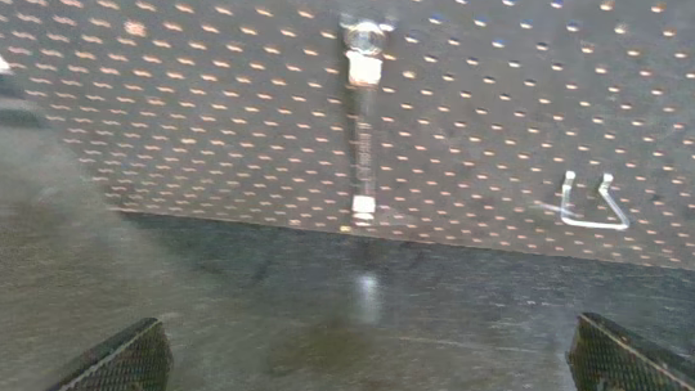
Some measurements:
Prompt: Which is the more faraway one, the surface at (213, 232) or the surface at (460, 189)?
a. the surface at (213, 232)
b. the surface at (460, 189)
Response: a.

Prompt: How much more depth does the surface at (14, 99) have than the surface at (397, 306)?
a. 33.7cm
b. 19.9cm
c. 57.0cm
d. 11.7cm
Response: b.

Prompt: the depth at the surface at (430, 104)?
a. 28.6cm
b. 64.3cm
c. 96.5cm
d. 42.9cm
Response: a.

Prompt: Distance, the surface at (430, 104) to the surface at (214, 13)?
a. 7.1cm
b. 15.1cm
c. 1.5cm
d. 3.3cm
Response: b.

